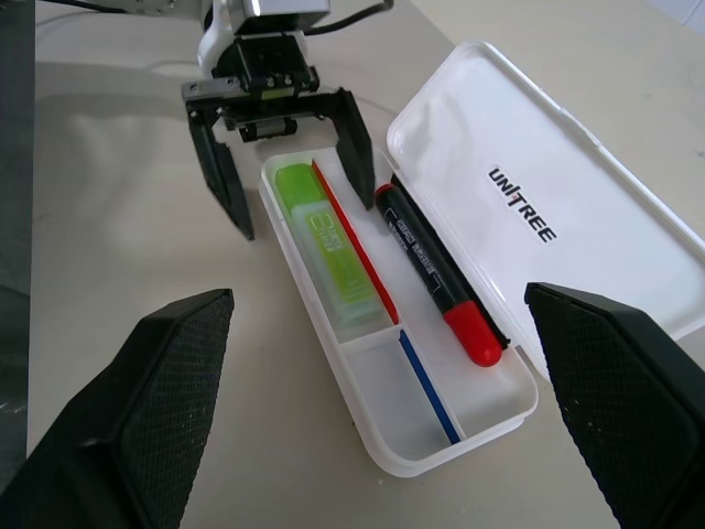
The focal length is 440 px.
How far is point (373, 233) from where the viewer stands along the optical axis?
26.8 cm

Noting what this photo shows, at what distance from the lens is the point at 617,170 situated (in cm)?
19.3

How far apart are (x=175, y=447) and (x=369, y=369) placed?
15.3cm

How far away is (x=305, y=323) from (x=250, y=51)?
0.481 feet

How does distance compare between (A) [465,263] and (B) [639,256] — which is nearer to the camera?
(B) [639,256]

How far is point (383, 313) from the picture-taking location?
22.3cm

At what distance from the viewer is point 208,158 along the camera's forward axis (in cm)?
24.0

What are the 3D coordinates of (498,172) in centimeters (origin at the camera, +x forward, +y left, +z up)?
(23.9, -8.3, 5.1)

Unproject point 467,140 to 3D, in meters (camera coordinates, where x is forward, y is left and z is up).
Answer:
(0.255, -0.071, 0.073)

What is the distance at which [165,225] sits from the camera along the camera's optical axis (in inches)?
9.94

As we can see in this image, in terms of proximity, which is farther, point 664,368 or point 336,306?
point 336,306

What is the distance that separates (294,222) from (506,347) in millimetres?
131

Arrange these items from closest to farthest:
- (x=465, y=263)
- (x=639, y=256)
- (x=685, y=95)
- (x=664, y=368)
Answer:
(x=664, y=368)
(x=639, y=256)
(x=465, y=263)
(x=685, y=95)

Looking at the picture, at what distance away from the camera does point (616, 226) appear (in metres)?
0.195

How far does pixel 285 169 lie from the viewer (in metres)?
0.269

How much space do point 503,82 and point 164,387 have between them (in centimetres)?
24.5

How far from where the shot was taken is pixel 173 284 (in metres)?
0.230

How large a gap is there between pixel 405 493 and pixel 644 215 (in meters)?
0.157

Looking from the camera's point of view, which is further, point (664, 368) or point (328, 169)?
point (328, 169)

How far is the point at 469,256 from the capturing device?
0.804 ft

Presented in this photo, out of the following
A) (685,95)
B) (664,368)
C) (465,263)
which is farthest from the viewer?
(685,95)

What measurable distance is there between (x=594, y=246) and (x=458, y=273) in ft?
0.217

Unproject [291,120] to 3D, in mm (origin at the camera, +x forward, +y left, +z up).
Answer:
(275, 35, 91)
